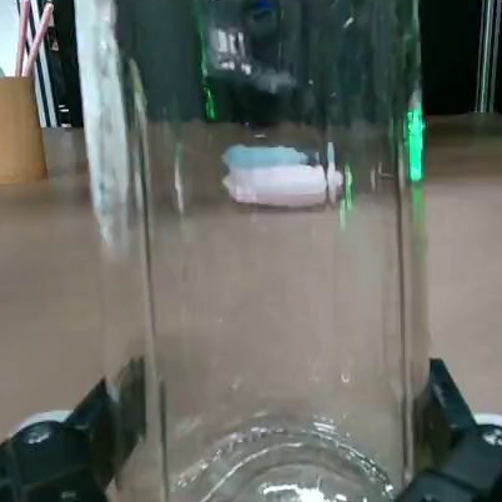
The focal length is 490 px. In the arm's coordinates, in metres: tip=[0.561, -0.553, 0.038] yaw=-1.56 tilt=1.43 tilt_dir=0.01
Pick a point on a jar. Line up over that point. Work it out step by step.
Jar: pixel (257, 215)
Spot straight below the gripper: (291, 465)
Gap right in the image ≈ 0.000 m
Gap up in the image ≈ -0.038 m, ignoring height (the point only appears above the landing spot because of the viewpoint)
Image right, in the arm's axes = (cos(yaw), sin(yaw)) = (cos(-1.56), sin(-1.56)) = (0.011, -1.000)
Image up, in the arm's axes = (-sin(yaw), cos(yaw)) = (1.000, 0.011)
Move = gap right × image right + gap up × image up = 0.000 × (0.011, -1.000) + (-0.038) × (1.000, 0.011) = (-0.038, 0.000) m
New position = tip + move = (0.561, -0.553) + (-0.038, 0.000) = (0.523, -0.553) m
Length of the move = √((-0.038)² + 0.000²) = 0.038 m
Already lined up (within 0.02 m)? 0.038 ≥ 0.02, so no
